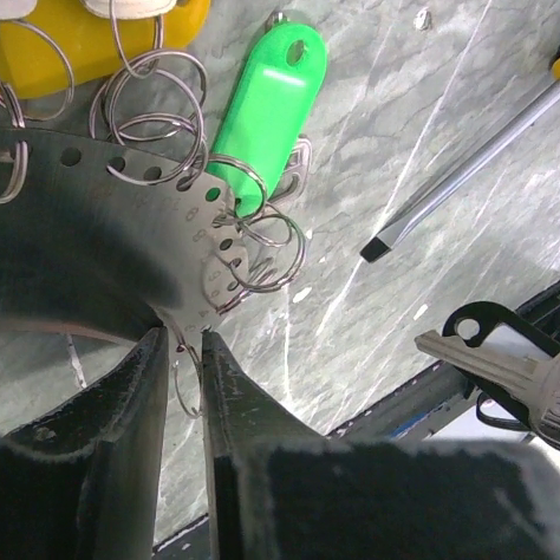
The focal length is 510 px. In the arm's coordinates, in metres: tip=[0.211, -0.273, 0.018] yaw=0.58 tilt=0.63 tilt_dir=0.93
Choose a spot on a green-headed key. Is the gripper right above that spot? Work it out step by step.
Green-headed key: pixel (267, 93)
Where the gripper would land: (179, 333)
Error right in the picture ≈ 0.025 m
Error up in the picture ≈ 0.067 m
Picture right, in the arm's axes = (cos(yaw), sin(yaw)) = (cos(0.58), sin(0.58)) = (0.836, 0.548)
Picture up, in the arm's axes = (-sin(yaw), cos(yaw)) = (-0.548, 0.836)
Move = error right × picture right + error up × picture up = 0.025 × (0.836, 0.548) + 0.067 × (-0.548, 0.836) = (-0.016, 0.070) m
Goal = tip + move = (0.211, -0.273) + (-0.016, 0.070) = (0.195, -0.203) m
Distance to move = √((-0.016)² + 0.070²) = 0.072 m
Lined up (within 0.02 m)? 0.072 ≥ 0.02, so no
